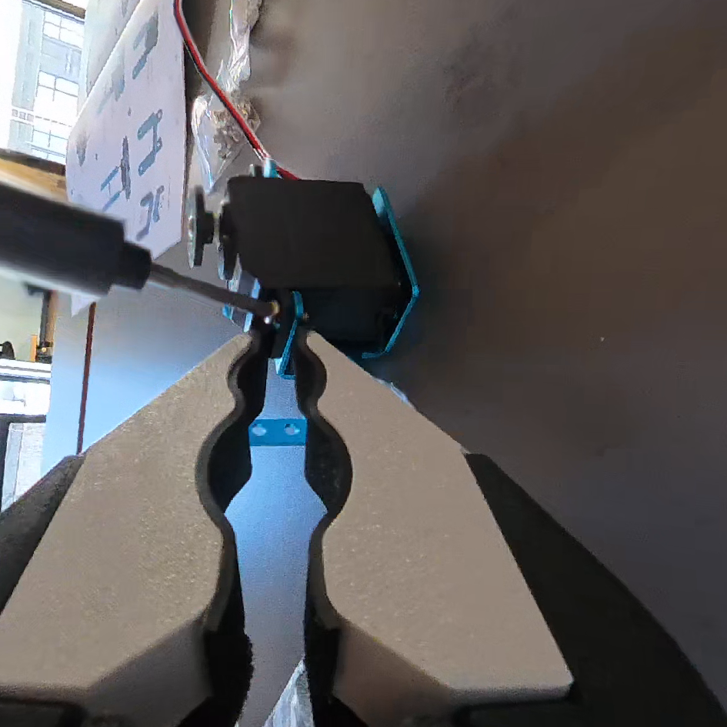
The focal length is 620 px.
> Measured from the camera, is the surface at (712, 154) farther than the surface at (366, 556)?
yes
> Measured from the camera, is the surface at (322, 586) farther than the surface at (285, 158)?
no
> Measured from the camera, is the surface at (50, 318) farther than the surface at (201, 600)?
yes
> Please report the distance between the lens and the surface at (381, 627).
69 mm
> Tell me the distance between the surface at (366, 556) and the surface at (322, 586).
8 mm
